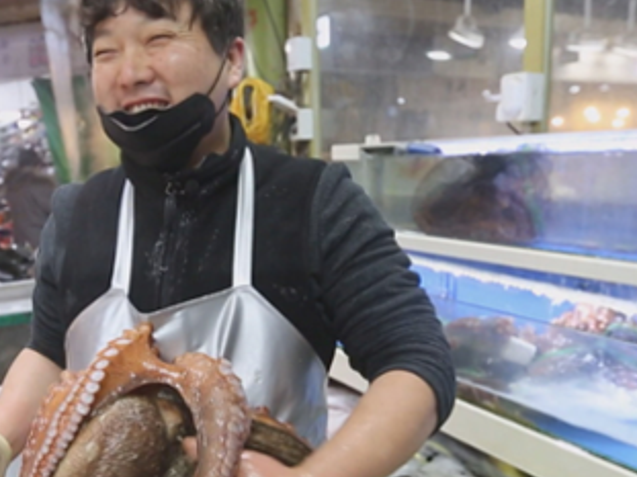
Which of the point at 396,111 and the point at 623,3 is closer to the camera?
the point at 623,3

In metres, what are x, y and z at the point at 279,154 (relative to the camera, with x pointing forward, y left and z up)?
(1.09, 0.07, 0.14)

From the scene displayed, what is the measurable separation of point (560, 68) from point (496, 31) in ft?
1.49

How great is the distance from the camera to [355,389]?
115 inches

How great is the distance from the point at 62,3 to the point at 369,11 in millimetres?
1867

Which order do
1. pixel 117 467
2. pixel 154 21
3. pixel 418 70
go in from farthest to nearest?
pixel 418 70, pixel 154 21, pixel 117 467

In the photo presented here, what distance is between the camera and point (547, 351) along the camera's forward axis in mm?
2508

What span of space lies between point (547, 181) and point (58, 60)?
9.85ft

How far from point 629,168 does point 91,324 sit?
6.21 feet

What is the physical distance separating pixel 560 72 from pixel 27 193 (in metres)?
3.24

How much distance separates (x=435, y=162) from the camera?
2900mm

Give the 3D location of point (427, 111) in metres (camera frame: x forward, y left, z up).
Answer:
(3.38, -0.51, 0.62)

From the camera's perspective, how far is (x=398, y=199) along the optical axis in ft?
10.3

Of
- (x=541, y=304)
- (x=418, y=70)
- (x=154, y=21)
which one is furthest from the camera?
(x=418, y=70)

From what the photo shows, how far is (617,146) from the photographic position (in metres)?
2.27

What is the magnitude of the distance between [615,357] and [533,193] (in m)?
0.63

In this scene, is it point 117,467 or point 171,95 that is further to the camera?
point 171,95

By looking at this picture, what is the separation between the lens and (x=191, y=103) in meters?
0.92

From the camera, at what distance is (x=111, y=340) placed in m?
0.84

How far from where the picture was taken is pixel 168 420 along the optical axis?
82 centimetres

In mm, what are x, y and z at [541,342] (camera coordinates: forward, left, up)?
(2543, -795, -392)

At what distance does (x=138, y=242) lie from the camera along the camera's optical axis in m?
1.01

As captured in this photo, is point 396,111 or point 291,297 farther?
point 396,111
